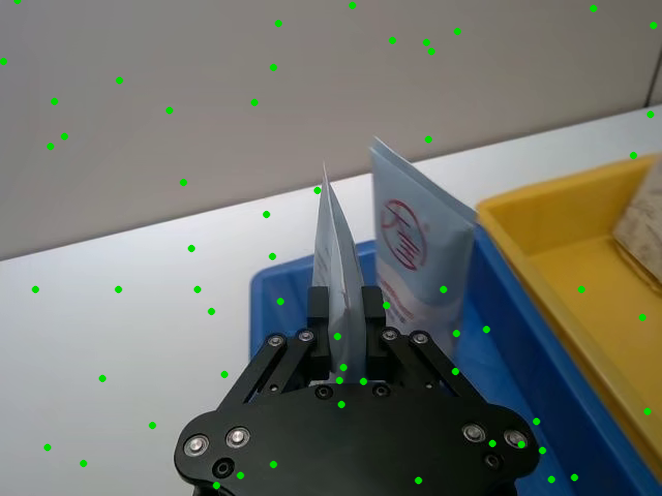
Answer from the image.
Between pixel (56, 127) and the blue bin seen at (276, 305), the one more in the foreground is the blue bin seen at (276, 305).
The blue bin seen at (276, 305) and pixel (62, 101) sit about 31 cm from each other.
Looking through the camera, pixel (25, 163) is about 43 cm away.
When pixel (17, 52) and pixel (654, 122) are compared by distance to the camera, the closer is pixel (17, 52).
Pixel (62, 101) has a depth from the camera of 40 cm.
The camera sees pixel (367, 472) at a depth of 9 cm.
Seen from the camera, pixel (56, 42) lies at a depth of 37 cm.
